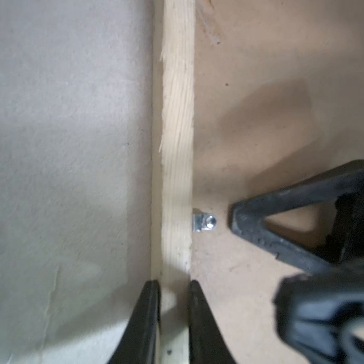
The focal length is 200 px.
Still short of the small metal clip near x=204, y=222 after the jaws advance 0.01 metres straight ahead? Yes
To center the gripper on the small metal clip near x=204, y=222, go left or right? The answer is right.
